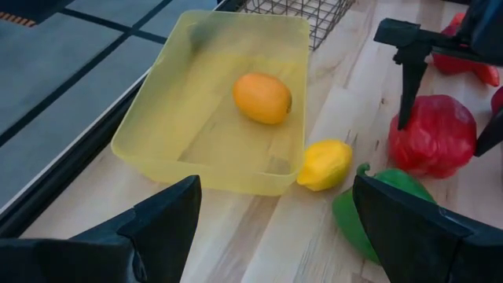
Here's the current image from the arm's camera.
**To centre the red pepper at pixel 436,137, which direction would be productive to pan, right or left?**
Right.

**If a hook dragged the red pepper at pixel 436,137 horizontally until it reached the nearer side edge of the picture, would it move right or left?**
Right.

